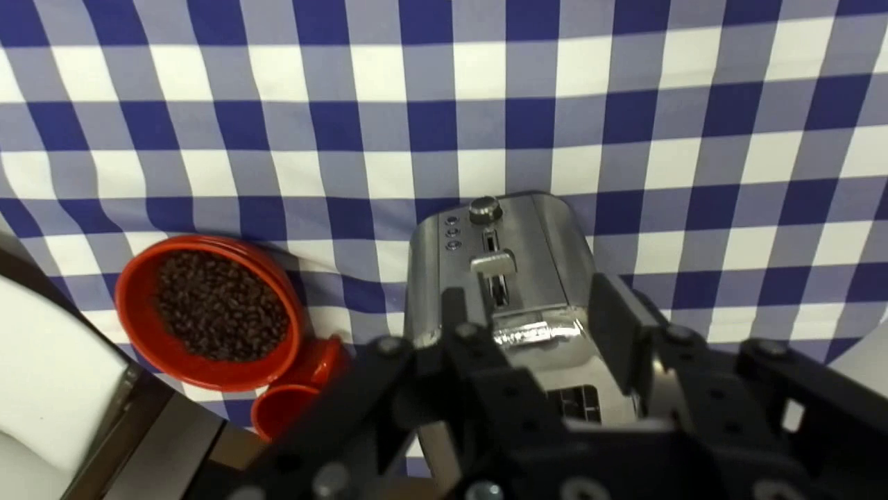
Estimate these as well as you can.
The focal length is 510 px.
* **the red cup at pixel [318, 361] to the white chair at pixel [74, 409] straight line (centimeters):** 63.8
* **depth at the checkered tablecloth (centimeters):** 42.6
